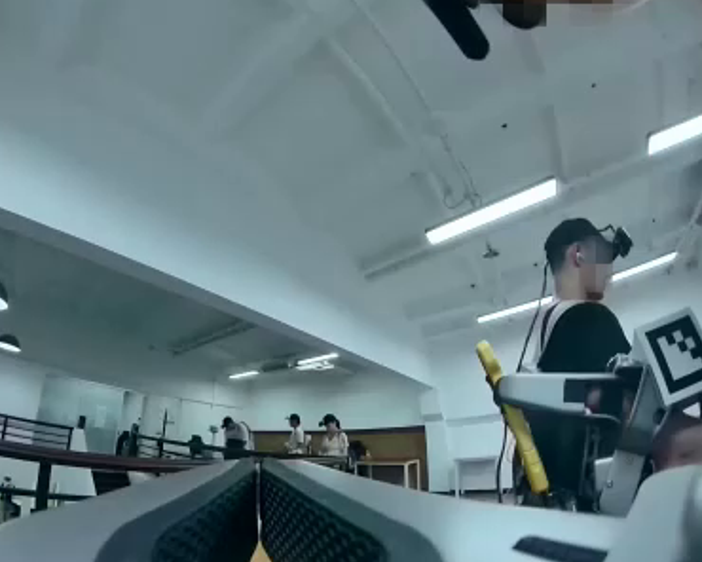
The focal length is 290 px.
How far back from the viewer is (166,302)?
14.806 ft

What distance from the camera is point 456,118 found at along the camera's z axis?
109.49 inches

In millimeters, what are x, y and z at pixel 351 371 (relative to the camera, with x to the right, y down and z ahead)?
(80, 2086, 6604)

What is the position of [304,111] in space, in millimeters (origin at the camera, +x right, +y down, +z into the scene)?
(-338, -1544, 2461)

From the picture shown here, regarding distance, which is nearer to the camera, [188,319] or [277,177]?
[277,177]

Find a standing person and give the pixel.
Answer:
[579, 318]

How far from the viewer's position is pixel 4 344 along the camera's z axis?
2471 millimetres

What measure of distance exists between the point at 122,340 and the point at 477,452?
26.714 ft

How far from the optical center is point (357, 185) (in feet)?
10.873

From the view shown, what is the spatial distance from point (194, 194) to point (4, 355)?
6569mm

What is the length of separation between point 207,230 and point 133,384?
19.467ft

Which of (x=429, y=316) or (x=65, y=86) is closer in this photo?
(x=65, y=86)

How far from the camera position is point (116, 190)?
1444 mm

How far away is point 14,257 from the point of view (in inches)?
98.00

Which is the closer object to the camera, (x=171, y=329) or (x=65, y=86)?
(x=65, y=86)

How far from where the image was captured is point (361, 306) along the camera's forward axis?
3861 millimetres

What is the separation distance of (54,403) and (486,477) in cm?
988.5

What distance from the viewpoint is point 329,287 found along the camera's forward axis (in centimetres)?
330.9
